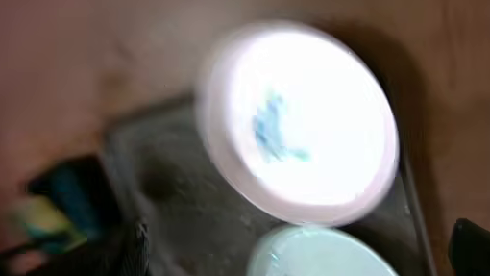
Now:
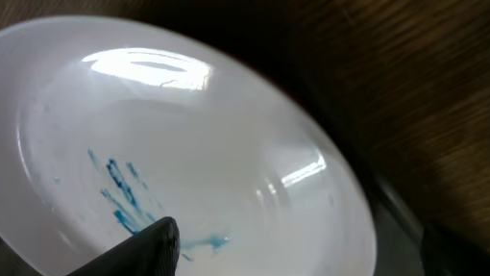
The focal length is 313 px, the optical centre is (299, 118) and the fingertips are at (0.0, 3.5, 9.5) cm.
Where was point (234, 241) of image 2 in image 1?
[309, 158]
